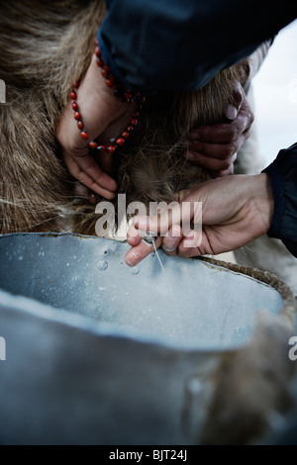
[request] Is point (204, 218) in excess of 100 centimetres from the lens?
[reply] no
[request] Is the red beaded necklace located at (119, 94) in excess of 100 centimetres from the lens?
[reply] no
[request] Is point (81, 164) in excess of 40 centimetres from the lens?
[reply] yes
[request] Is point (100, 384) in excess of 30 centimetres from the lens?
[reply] yes
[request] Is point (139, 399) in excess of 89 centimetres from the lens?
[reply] no
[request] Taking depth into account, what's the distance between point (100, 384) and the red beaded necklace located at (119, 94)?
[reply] distance from point (100, 384) to the red beaded necklace located at (119, 94) is roughly 32.2 centimetres
